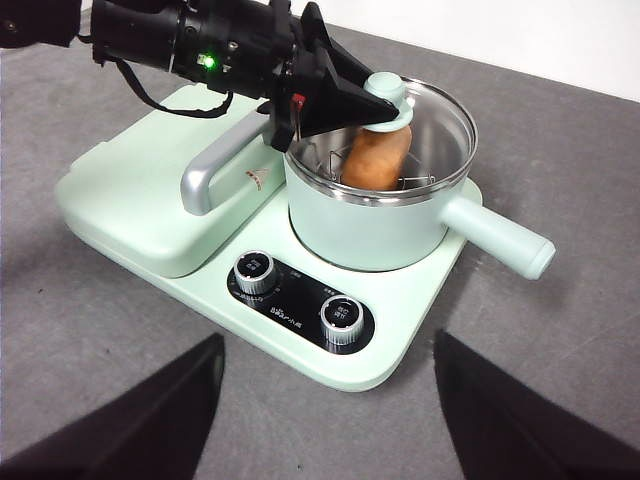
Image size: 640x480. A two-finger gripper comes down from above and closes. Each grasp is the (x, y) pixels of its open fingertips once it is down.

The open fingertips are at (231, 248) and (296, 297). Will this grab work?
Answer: Yes

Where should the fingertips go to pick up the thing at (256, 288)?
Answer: [[249, 246], [262, 311]]

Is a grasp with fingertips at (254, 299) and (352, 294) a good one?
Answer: No

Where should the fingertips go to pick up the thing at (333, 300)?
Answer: [[307, 322], [376, 325]]

